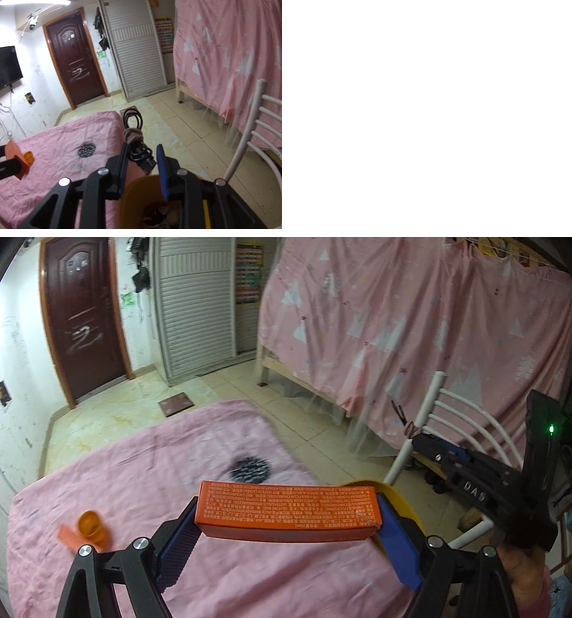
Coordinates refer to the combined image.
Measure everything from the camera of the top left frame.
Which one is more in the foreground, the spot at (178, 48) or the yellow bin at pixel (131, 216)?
yellow bin at pixel (131, 216)
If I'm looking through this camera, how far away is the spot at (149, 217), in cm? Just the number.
32.4
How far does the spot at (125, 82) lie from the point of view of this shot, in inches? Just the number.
81.0
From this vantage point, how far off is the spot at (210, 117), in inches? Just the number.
47.4
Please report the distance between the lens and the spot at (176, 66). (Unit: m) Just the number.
1.532
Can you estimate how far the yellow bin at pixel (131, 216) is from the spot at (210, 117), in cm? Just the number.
122.2
